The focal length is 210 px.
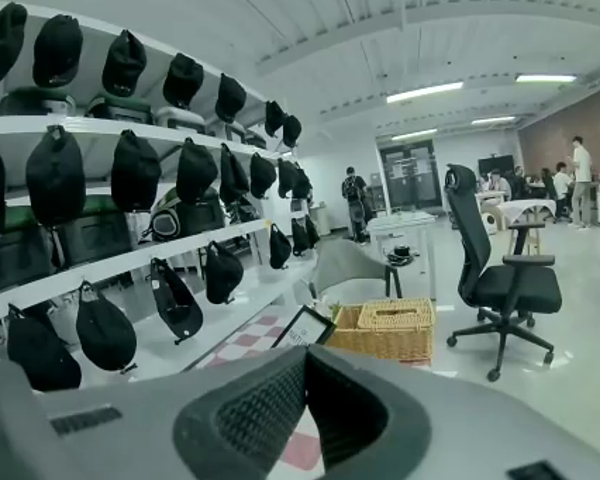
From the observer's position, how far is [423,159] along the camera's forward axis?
4.014 m

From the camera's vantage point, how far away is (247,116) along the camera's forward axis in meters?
1.458

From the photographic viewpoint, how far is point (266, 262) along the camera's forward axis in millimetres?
1963

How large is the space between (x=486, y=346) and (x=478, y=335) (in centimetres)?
12.5

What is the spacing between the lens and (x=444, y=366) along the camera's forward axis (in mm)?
966

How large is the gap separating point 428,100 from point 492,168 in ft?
6.730

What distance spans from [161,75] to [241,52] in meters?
1.619

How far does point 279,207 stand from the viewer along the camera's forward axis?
136.9 cm

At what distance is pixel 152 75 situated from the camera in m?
0.751

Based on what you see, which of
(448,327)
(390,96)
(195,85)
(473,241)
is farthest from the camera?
(390,96)

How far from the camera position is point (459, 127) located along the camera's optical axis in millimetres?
3674

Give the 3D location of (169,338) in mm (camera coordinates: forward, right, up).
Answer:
(772, -553, -414)

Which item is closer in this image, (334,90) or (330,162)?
(334,90)

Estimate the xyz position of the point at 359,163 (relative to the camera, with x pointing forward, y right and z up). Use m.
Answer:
(4.335, 1.283, 1.648)

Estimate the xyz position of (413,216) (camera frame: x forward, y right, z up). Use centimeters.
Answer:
(197.1, 114.0, 24.5)

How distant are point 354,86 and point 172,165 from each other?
3211 mm

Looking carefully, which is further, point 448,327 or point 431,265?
point 431,265

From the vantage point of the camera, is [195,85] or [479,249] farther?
[479,249]

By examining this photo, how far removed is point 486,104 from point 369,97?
290.4 centimetres

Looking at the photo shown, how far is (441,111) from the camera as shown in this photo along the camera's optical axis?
3720 mm

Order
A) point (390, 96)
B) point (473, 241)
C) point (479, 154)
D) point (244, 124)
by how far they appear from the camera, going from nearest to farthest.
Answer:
point (473, 241)
point (244, 124)
point (390, 96)
point (479, 154)

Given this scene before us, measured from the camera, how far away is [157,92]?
881mm

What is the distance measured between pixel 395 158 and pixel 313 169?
1.820m
